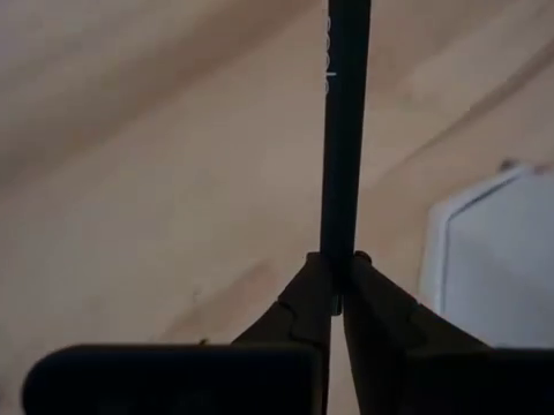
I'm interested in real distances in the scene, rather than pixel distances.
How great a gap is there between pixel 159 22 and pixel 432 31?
6.98 inches

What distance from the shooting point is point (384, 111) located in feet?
0.807

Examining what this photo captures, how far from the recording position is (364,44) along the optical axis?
8.7 centimetres

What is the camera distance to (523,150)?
10.48 inches

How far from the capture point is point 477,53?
0.841 feet

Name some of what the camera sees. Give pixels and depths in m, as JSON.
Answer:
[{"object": "black pen", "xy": [343, 127], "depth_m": 0.093}]

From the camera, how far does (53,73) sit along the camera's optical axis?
8.33 inches

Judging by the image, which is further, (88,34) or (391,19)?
(391,19)

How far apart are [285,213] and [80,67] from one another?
142mm

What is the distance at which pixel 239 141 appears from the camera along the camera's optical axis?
9.07 inches

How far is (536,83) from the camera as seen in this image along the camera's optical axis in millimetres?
266

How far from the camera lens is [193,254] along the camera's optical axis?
0.229 m

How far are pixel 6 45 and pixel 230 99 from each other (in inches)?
4.64

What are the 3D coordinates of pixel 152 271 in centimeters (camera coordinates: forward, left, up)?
(22.5, 7.2, -3.8)

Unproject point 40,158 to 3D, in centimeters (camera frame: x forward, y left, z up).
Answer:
(21.2, 12.8, 2.7)

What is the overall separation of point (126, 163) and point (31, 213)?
0.184 ft

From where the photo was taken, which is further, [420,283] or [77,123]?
[420,283]
